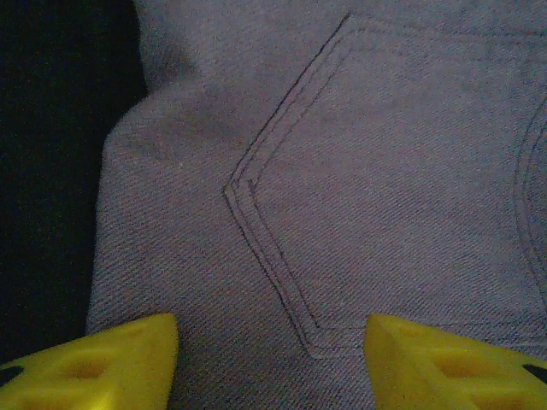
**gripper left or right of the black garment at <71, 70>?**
right

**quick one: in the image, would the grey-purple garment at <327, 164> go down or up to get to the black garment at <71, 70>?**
up

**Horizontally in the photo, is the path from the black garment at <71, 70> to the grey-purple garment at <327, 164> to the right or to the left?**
right

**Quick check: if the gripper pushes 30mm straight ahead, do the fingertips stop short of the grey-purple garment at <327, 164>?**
yes

